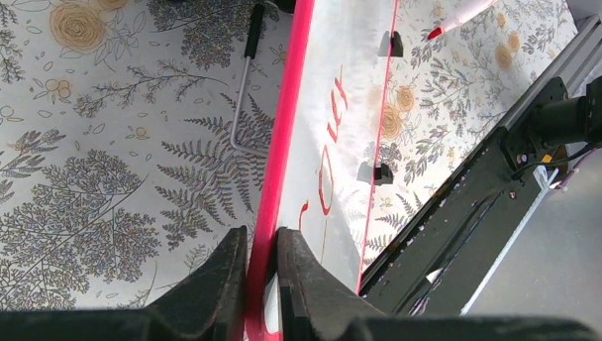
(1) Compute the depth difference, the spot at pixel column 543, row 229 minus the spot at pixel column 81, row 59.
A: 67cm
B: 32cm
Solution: B
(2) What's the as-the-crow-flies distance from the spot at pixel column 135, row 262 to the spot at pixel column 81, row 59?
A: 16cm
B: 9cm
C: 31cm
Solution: A
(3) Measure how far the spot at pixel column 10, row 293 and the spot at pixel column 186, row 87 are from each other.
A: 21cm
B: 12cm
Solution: A
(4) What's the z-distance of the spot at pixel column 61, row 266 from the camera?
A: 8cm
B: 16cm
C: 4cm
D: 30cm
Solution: D
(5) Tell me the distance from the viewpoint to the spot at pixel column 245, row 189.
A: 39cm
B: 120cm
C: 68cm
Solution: A
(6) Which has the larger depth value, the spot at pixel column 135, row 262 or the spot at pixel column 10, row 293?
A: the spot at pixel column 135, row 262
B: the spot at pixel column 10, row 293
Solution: A
